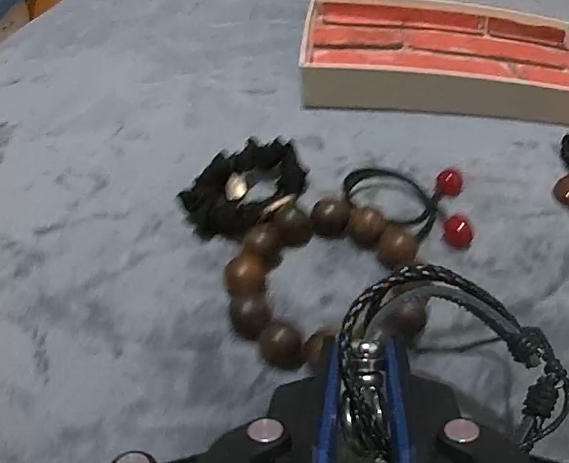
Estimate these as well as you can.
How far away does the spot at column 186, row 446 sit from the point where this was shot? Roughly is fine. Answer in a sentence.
The estimated depth of the spot at column 186, row 446 from the camera is 15cm.
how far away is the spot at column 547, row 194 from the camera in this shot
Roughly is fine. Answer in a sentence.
The distance between the lens and the spot at column 547, row 194 is 24cm.
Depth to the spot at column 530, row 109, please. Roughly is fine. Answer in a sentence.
As far as I can tell, the spot at column 530, row 109 is 30cm from the camera.
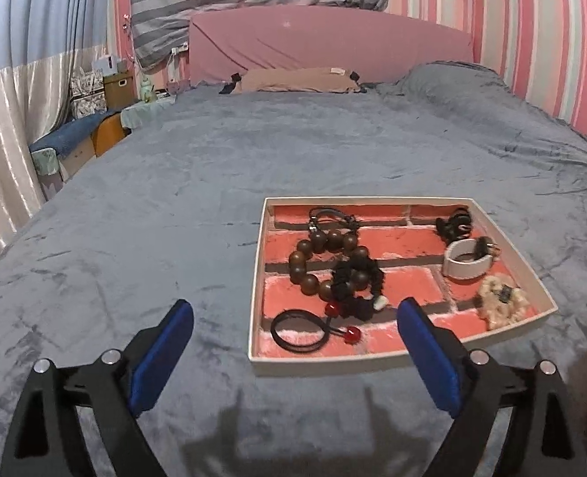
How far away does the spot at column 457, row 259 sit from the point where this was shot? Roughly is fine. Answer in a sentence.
The estimated depth of the spot at column 457, row 259 from the camera is 32cm.
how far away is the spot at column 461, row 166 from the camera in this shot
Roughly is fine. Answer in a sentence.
The distance between the lens and the spot at column 461, row 166 is 57cm.
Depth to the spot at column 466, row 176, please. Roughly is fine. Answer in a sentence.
As far as I can tell, the spot at column 466, row 176 is 53cm from the camera.
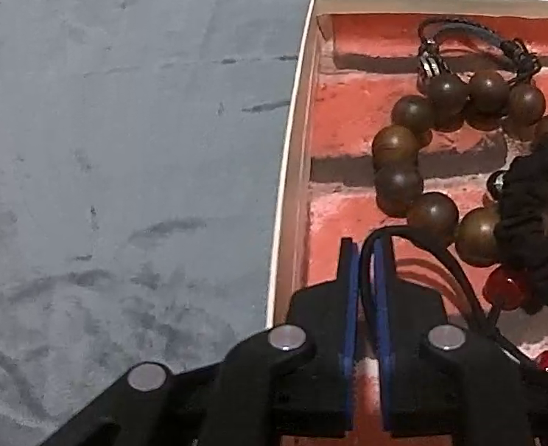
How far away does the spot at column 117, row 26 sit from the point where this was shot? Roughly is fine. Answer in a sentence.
The estimated depth of the spot at column 117, row 26 from the camera is 31cm.
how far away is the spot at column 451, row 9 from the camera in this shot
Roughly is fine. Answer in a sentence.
The distance between the lens and the spot at column 451, row 9 is 22cm.
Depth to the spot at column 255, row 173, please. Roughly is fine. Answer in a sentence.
As far as I can tell, the spot at column 255, row 173 is 21cm from the camera.
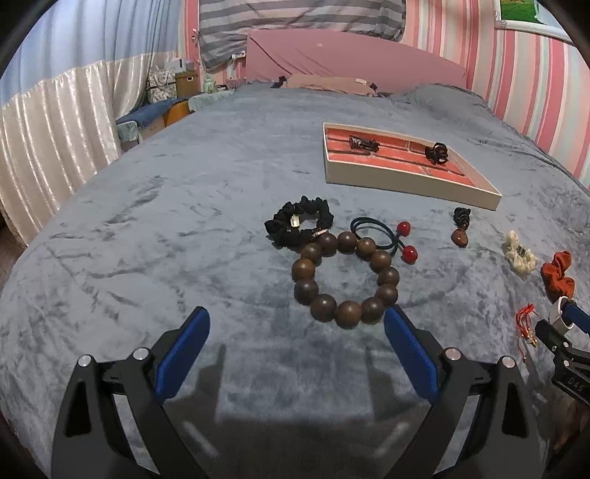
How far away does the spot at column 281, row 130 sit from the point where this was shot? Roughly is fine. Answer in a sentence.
The estimated depth of the spot at column 281, row 130 from the camera is 52cm.
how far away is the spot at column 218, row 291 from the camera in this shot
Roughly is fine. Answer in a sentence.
The distance between the lens and the spot at column 218, row 291 is 18cm.
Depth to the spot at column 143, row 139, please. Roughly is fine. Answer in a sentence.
As far as I can tell, the spot at column 143, row 139 is 128cm from the camera.
